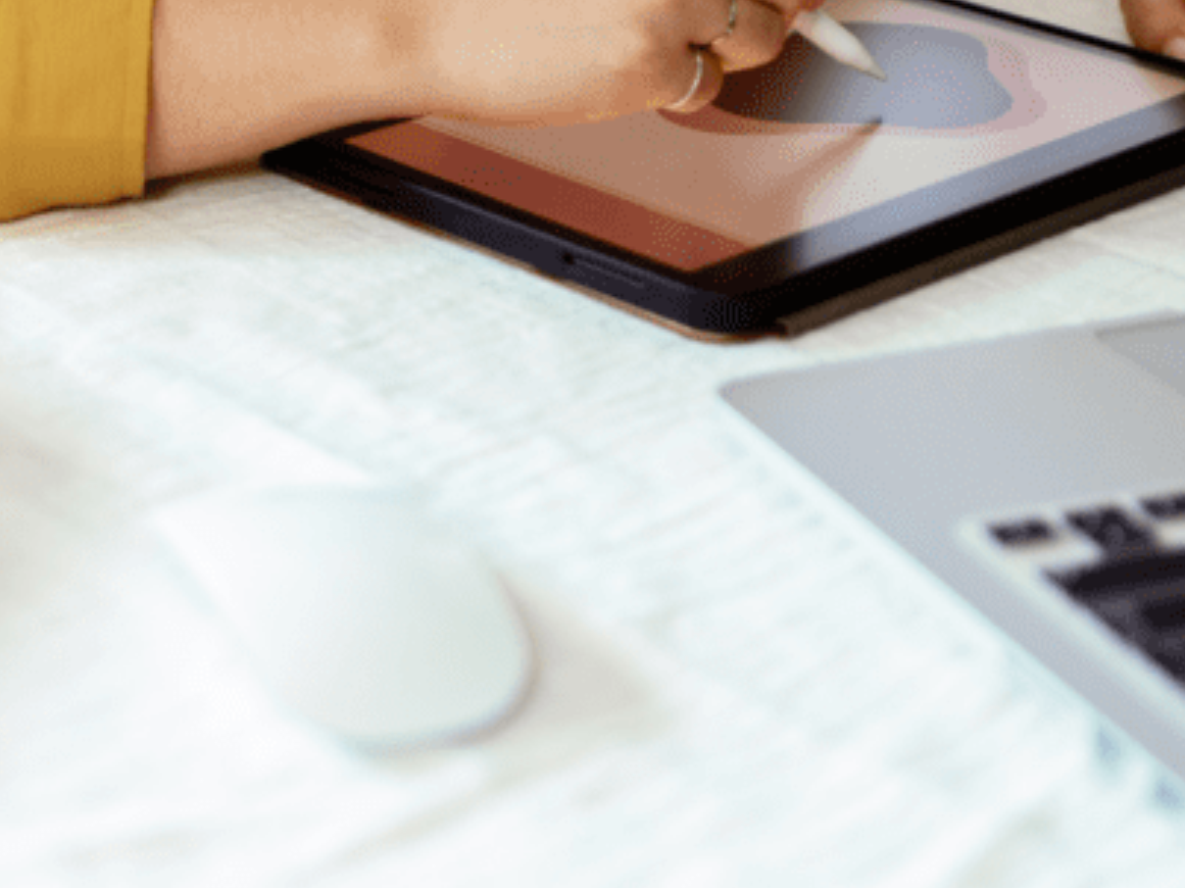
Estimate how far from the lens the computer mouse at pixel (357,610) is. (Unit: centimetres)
54.9 cm
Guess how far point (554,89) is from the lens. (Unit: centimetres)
79.4 cm
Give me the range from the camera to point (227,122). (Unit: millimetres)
812 mm
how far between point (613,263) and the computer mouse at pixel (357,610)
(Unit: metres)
0.223 m
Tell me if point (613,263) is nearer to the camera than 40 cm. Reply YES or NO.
NO
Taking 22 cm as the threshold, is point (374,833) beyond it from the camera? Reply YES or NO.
YES
